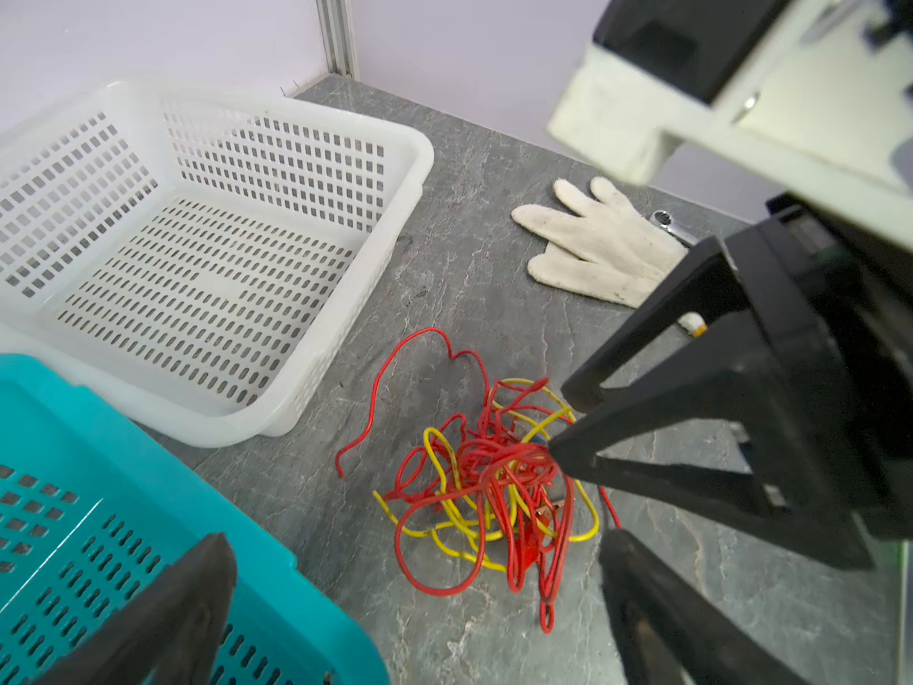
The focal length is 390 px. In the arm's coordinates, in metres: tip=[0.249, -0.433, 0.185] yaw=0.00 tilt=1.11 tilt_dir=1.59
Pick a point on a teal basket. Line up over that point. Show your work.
Teal basket: at (29, 510)
Going straight down, the gripper lands at: (415, 609)
Error right in the picture: about -0.228 m
Error up in the picture: about 0.046 m
Picture right, in the arm's axes = (cos(yaw), sin(yaw)) = (cos(0.00), sin(0.00)) = (1.000, 0.000)
Picture up, in the arm's axes = (-sin(yaw), cos(yaw)) = (0.000, 1.000)
Move = error right * picture right + error up * picture up = -0.228 * (1.000, 0.000) + 0.046 * (0.000, 1.000) = (-0.228, 0.046) m
New position = tip + move = (0.249, -0.433) + (-0.228, 0.046) = (0.021, -0.387) m
Distance to move = sqrt((-0.228)^2 + 0.046^2) = 0.233 m
Lined up before the move (within 0.02 m)? 0.233 >= 0.02, so no
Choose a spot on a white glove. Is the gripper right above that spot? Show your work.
White glove: at (608, 258)
Going straight down, the gripper lands at: (415, 609)
Error right in the picture: about 0.183 m
Error up in the picture: about 0.251 m
Picture right, in the arm's axes = (cos(yaw), sin(yaw)) = (cos(0.00), sin(0.00)) = (1.000, 0.000)
Picture up, in the arm's axes = (-sin(yaw), cos(yaw)) = (0.000, 1.000)
Move = error right * picture right + error up * picture up = 0.183 * (1.000, 0.000) + 0.251 * (0.000, 1.000) = (0.183, 0.251) m
New position = tip + move = (0.249, -0.433) + (0.183, 0.251) = (0.432, -0.182) m
Distance to move = sqrt(0.183^2 + 0.251^2) = 0.311 m
Lined up (within 0.02 m)? 0.311 >= 0.02, so no
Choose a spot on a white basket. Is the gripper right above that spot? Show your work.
White basket: at (162, 241)
Going straight down, the gripper lands at: (415, 609)
Error right in the picture: about -0.252 m
Error up in the picture: about 0.295 m
Picture right, in the arm's axes = (cos(yaw), sin(yaw)) = (cos(0.00), sin(0.00)) = (1.000, 0.000)
Picture up, in the arm's axes = (-sin(yaw), cos(yaw)) = (0.000, 1.000)
Move = error right * picture right + error up * picture up = -0.252 * (1.000, 0.000) + 0.295 * (0.000, 1.000) = (-0.252, 0.295) m
New position = tip + move = (0.249, -0.433) + (-0.252, 0.295) = (-0.003, -0.138) m
Distance to move = sqrt((-0.252)^2 + 0.295^2) = 0.388 m
Lined up (within 0.02 m)? 0.388 >= 0.02, so no
